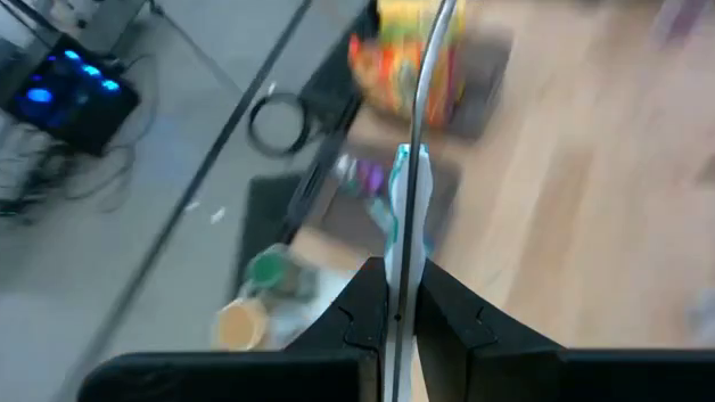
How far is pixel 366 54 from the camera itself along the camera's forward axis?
478 millimetres

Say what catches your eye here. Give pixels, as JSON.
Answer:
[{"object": "thin silvery utensil", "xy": [422, 99]}]

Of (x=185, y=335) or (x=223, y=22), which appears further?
(x=223, y=22)

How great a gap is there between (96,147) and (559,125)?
2.398 m

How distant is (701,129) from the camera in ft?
1.465

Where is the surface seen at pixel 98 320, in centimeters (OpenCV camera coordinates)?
(-117.9, 54.4, 166.1)

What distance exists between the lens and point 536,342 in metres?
0.058

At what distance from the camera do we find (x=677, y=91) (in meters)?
0.473

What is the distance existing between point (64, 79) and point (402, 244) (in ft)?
8.198

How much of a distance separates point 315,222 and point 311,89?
0.617m

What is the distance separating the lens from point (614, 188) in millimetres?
448

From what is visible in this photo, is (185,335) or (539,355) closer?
(539,355)

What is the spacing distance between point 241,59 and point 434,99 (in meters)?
1.896

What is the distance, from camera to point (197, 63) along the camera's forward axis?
2221mm

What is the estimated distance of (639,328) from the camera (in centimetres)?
38.3

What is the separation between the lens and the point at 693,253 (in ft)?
1.302

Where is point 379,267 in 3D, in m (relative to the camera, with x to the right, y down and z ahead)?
(0.006, 0.017, 0.097)

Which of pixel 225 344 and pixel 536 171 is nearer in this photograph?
pixel 225 344
